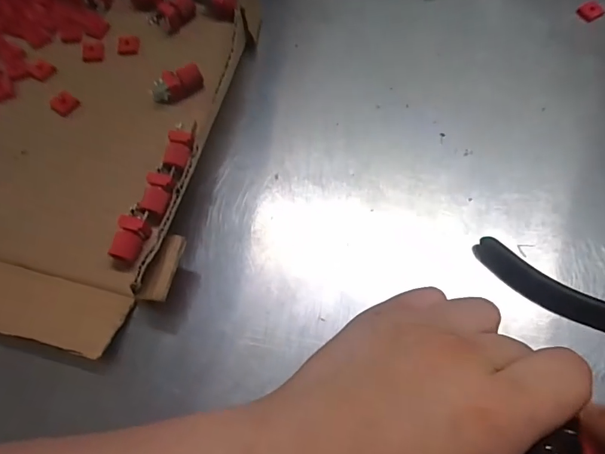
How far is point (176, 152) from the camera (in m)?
0.243
